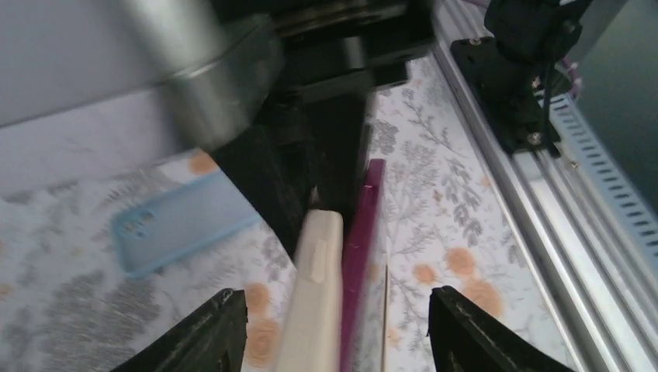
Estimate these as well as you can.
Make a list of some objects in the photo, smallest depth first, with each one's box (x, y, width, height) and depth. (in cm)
- purple strip: [340, 159, 45, 213], 9.3 cm
- light blue plastic tray: [111, 170, 150, 108], 34.9 cm

